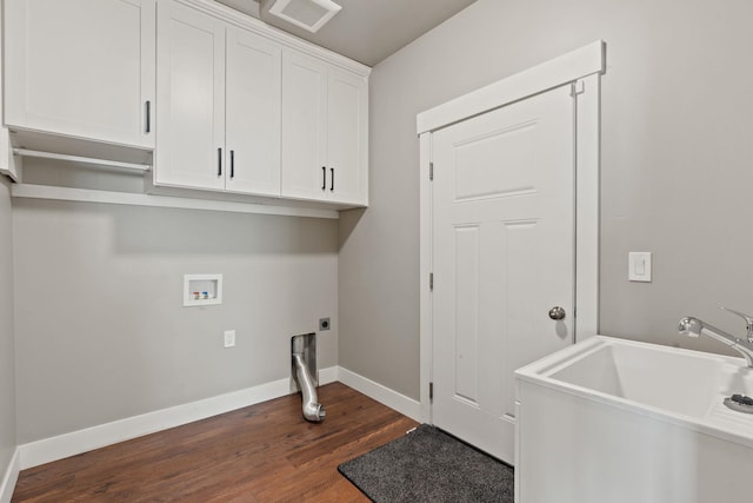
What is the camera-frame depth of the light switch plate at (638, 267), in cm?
149.2
